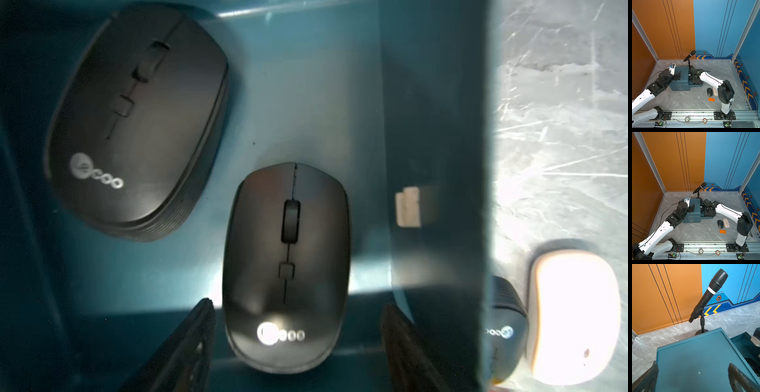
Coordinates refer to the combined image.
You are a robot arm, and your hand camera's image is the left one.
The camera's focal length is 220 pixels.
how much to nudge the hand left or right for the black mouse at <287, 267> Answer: 0.9 cm to the left, more or less.
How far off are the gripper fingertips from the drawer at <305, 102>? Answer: 9.3 cm from the fingertips.
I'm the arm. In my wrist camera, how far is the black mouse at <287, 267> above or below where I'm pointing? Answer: Roughly 2.2 cm up.
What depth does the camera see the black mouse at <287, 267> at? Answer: The black mouse at <287, 267> sits about 9.0 cm away.
